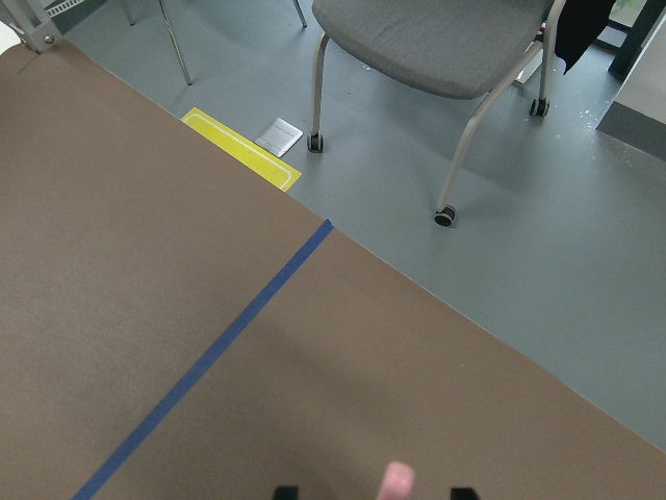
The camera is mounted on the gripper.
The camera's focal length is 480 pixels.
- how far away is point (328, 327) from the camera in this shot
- Depth: 35.5 centimetres.
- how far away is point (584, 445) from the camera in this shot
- Depth: 30.9 centimetres.
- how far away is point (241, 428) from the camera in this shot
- Depth: 32.9 centimetres.
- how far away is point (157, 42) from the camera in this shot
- Depth: 174.1 centimetres.
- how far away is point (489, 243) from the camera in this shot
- Depth: 130.5 centimetres.
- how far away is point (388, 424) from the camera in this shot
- Depth: 32.3 centimetres.
